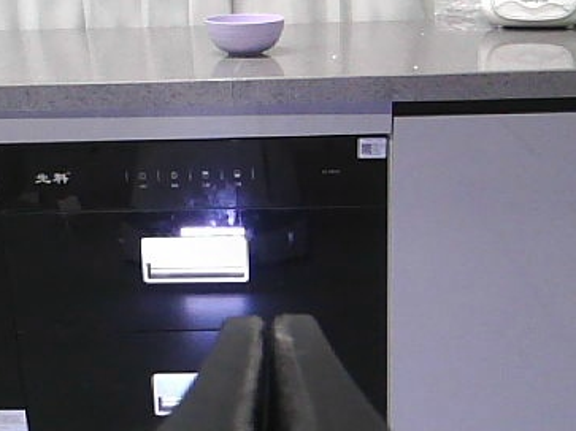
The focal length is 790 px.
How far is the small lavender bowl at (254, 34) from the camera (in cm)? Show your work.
True span ~ 11.2 cm
Edge pixels: (210, 34), (280, 34)
Span in the image = 280 - 210 = 70 px
Depth = focal length * true span / span in the image = 790 * 11.2 / 70 = 126.4 cm
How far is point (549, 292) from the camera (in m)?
1.188
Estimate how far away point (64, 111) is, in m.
1.129
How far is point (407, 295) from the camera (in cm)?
120.6
